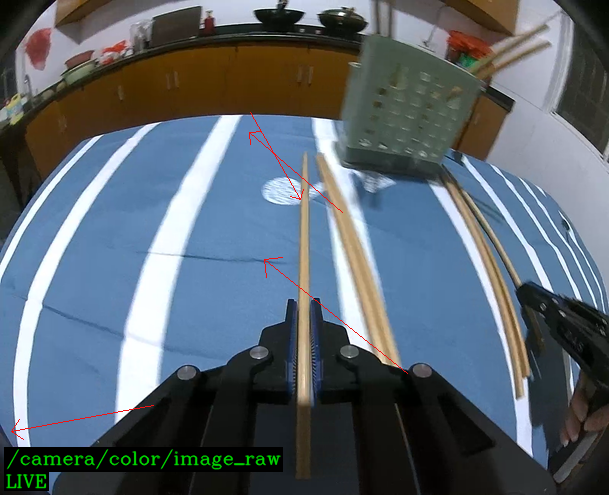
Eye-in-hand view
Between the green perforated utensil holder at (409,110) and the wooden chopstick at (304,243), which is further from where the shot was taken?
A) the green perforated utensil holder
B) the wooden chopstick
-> A)
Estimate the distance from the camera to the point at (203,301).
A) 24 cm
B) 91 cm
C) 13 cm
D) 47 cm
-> C)
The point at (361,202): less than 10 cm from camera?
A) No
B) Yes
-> A)
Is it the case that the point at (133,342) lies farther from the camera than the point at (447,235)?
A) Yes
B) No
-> B)
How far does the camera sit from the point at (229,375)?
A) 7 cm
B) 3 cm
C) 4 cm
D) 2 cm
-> A)
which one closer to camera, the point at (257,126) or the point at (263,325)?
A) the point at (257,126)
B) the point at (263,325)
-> B)
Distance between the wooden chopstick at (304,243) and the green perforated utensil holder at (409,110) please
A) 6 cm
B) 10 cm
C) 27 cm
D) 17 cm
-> D)
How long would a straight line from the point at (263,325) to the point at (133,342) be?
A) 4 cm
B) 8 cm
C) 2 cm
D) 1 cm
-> B)
